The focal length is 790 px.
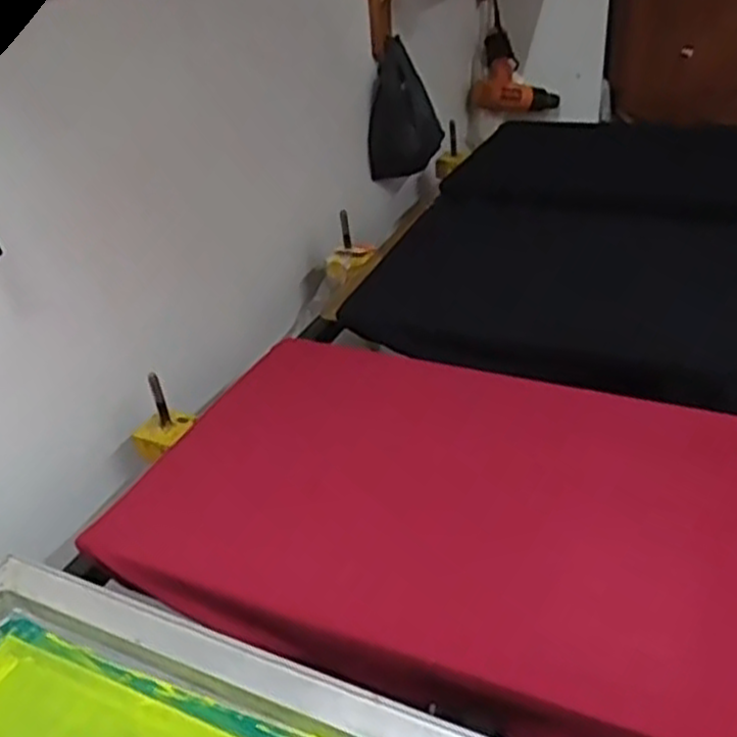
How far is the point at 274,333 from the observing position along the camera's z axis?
142.5cm

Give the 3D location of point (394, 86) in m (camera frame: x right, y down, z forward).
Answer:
(0.047, -0.512, 1.428)

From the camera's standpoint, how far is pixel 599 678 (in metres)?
0.609

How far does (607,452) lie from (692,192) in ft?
1.955

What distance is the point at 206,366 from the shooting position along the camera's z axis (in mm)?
1352

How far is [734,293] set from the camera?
4.129 feet

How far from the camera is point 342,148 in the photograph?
1449mm

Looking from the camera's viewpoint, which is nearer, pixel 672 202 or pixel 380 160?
pixel 672 202

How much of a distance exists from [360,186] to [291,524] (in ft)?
3.108

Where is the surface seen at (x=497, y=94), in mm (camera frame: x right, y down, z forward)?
(298, -633, 1818)

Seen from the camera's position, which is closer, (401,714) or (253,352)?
(401,714)

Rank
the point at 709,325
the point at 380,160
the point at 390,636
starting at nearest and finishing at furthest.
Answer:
1. the point at 390,636
2. the point at 709,325
3. the point at 380,160

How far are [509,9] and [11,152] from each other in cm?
120.0

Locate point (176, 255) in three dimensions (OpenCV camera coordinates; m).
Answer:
(-0.319, -0.187, 1.307)

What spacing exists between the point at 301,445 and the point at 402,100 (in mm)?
851

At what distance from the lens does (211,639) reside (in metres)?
0.632

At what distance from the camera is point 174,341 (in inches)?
52.27

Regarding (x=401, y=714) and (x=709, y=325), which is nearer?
(x=401, y=714)

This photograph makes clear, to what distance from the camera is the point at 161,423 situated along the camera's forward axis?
3.148 feet

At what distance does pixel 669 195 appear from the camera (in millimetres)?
1197

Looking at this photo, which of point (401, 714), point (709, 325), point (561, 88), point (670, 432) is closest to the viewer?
point (401, 714)

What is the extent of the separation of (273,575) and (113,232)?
0.728 meters

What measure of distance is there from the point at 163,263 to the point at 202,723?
2.799 ft
